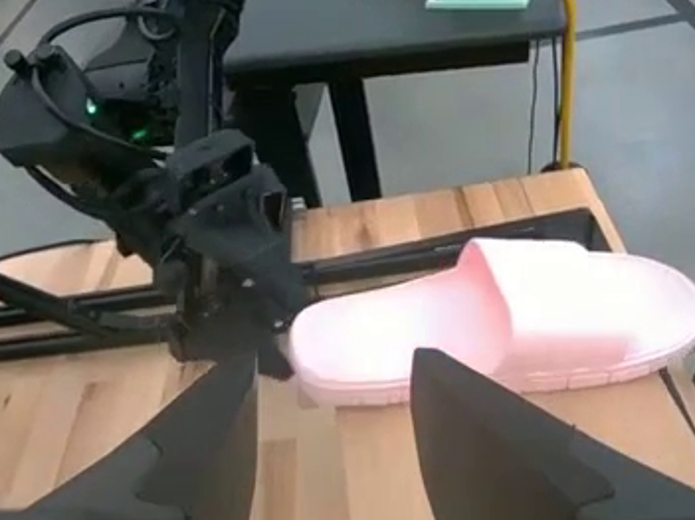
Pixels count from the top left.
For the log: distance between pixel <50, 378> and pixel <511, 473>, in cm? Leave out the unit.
69.9
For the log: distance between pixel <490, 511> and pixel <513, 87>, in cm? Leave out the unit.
263.5
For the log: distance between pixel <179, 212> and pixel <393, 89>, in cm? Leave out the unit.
243.1
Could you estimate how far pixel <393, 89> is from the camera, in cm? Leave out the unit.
267.8
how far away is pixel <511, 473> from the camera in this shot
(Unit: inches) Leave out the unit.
2.9
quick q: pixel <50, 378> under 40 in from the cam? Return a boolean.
True
